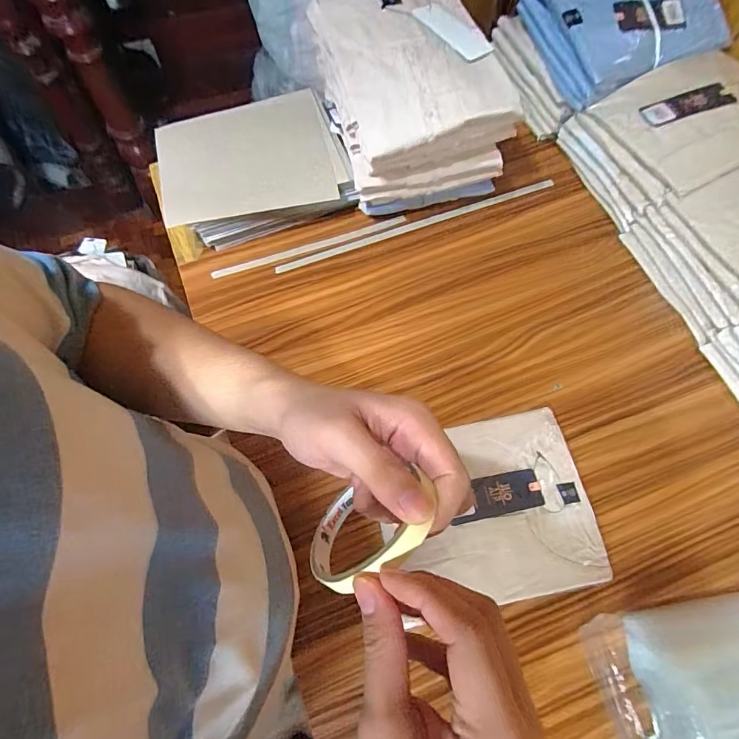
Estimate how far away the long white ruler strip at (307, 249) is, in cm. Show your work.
Endpoints: (211, 278), (403, 221)
Physical size: about 32.0 cm
Apparent size = sqrt((403 - 211)^2 + (278 - 221)^2) = 200 px
Focal length: about 430 px
Distance from the camera = focal length * physical size / apparent size = 430 * 32.0 / 200 = 68.8 cm
